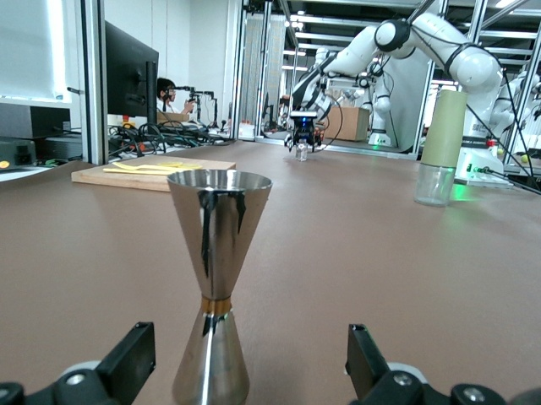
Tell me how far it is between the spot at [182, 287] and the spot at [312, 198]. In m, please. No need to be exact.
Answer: 0.41 m.
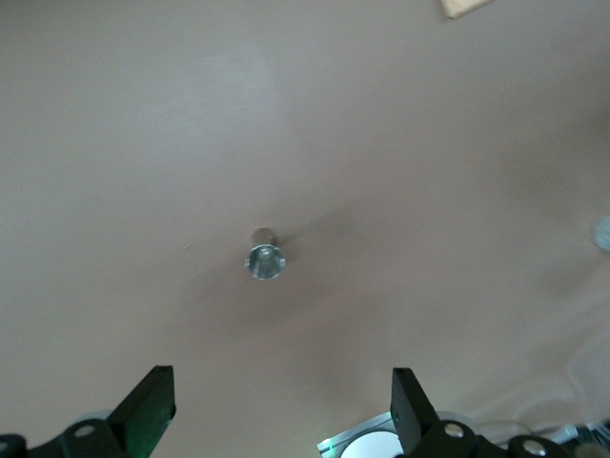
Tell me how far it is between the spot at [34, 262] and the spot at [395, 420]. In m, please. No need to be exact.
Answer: 0.60 m.
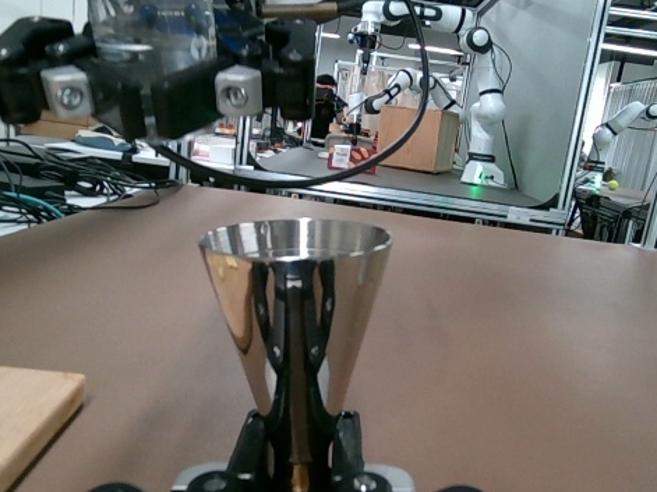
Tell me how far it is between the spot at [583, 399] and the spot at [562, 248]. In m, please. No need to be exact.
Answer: 0.78 m.
